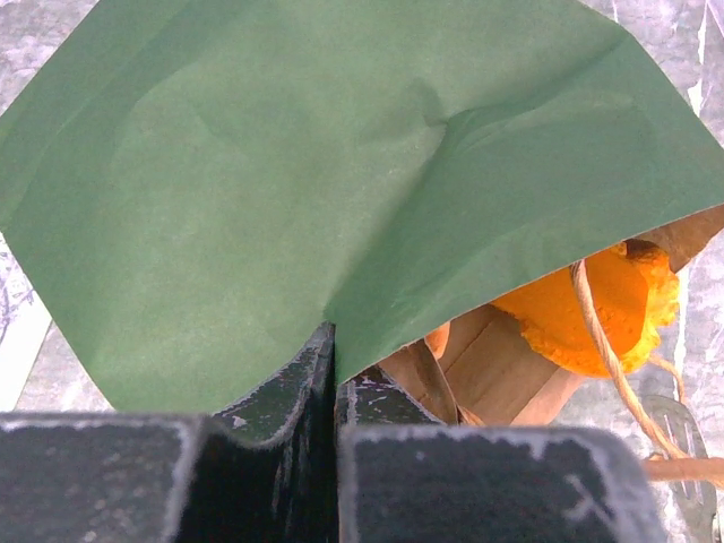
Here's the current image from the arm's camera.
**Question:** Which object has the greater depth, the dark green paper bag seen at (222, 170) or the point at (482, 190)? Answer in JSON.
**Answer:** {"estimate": "dark green paper bag seen at (222, 170)"}

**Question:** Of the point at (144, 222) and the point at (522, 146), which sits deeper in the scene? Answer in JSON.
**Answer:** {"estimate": "point at (144, 222)"}

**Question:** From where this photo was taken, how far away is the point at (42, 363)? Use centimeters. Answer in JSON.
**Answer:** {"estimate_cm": 32}

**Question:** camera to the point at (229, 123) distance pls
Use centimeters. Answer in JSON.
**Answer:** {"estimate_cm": 20}

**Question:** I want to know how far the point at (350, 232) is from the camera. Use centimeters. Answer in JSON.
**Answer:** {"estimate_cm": 17}

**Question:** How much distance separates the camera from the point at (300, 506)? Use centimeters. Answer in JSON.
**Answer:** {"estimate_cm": 6}

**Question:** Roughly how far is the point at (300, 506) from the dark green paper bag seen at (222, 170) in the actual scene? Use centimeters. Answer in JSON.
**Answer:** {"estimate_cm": 16}

